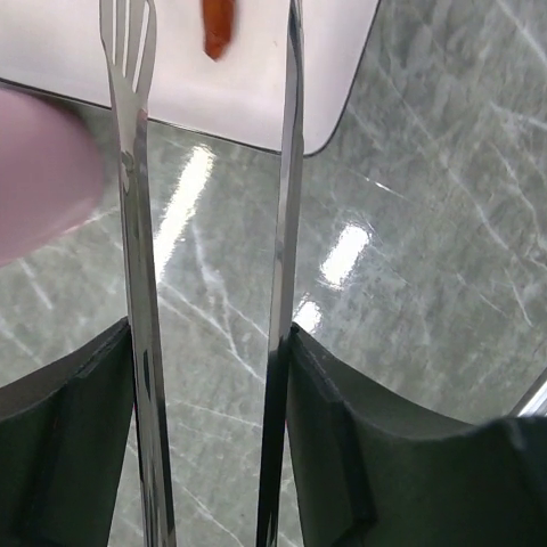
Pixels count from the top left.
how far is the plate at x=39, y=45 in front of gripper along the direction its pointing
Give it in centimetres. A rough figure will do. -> Around 20 centimetres.
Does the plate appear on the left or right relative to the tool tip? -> Left.
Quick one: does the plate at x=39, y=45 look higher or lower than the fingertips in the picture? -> Higher.
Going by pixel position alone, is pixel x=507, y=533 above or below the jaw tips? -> Below.
